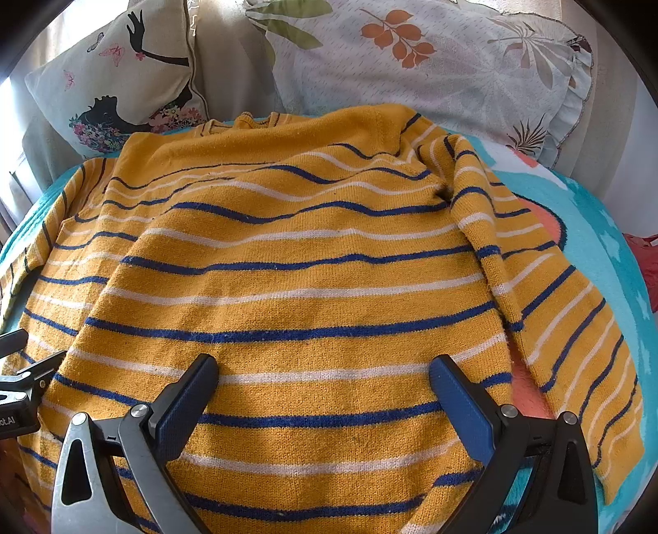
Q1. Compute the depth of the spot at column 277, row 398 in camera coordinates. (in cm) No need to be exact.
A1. 10 centimeters

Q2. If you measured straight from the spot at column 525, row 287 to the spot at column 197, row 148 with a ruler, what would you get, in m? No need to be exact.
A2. 0.30 meters

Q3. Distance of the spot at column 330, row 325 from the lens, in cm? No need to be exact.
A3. 12 centimeters

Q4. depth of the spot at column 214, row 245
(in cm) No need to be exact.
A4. 14 centimeters

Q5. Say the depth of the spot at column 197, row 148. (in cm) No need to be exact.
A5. 20 centimeters

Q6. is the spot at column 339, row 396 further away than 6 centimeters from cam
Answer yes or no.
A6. Yes

